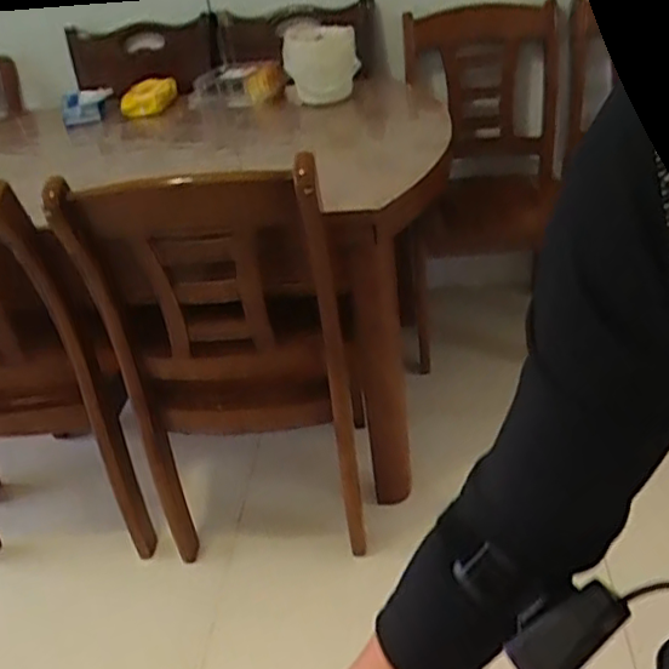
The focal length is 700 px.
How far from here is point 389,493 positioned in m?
1.521

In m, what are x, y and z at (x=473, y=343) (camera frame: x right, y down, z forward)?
(0.362, 0.024, 1.826)

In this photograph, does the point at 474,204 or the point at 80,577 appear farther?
the point at 474,204

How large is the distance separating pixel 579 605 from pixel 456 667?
0.107 m

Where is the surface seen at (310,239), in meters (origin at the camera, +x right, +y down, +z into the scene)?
(-0.035, -0.140, 1.030)

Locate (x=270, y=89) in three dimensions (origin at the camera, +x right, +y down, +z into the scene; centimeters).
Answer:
(-14.0, -54.2, 154.4)

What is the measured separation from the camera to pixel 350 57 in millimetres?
1507

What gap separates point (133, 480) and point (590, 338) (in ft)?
4.331

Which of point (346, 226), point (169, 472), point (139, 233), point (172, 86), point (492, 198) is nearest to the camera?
point (139, 233)

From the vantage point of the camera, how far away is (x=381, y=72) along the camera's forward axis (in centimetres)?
170.3

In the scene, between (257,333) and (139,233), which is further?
(257,333)

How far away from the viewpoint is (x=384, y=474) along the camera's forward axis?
1.503m

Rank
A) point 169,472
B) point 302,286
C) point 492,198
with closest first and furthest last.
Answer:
1. point 302,286
2. point 169,472
3. point 492,198

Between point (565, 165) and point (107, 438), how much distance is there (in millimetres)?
1330

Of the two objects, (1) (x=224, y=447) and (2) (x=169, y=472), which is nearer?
(2) (x=169, y=472)

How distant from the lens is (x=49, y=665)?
131.6 centimetres

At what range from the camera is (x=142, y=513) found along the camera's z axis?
148.4 centimetres

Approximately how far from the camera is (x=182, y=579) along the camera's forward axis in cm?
144.2

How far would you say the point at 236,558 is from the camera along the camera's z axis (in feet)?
4.845

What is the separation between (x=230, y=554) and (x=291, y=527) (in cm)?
14.1

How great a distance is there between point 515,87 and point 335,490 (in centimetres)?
109.2

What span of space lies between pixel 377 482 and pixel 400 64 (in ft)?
3.421

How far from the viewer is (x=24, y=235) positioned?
1.019 metres
